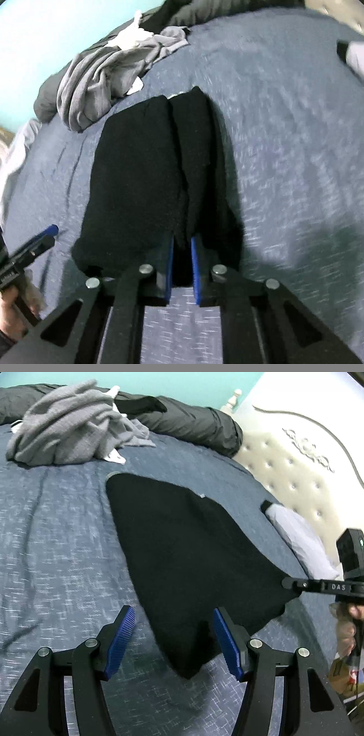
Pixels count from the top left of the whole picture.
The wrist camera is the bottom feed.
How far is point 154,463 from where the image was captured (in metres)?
0.44

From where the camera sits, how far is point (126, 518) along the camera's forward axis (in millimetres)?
220

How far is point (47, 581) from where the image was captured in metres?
0.13

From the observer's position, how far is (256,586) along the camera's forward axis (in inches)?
8.45

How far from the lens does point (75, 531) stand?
0.606ft

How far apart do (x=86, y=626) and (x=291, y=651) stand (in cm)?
31.1

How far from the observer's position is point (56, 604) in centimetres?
12.8

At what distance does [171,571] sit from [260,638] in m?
0.17

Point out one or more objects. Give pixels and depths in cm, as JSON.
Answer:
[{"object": "blue-grey bedspread", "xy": [33, 540], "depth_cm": 14.5}, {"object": "white pillow", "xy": [298, 537], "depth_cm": 47.5}, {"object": "black garment", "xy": [186, 554], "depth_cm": 21.1}, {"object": "cream tufted headboard", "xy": [298, 467], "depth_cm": 64.4}, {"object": "dark rolled duvet", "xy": [195, 425], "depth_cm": 73.2}]

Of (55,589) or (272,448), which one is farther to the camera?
(272,448)

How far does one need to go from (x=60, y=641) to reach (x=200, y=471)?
0.63 metres

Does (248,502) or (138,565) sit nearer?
(138,565)

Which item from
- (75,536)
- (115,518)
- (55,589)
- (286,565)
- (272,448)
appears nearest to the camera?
(55,589)

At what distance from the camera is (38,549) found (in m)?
0.14

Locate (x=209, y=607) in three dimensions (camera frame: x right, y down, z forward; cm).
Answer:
(3.1, 5.7, 17.7)

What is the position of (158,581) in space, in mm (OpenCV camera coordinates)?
(-25, 30, 184)

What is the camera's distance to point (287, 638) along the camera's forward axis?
9.22 inches

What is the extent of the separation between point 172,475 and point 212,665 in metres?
0.44
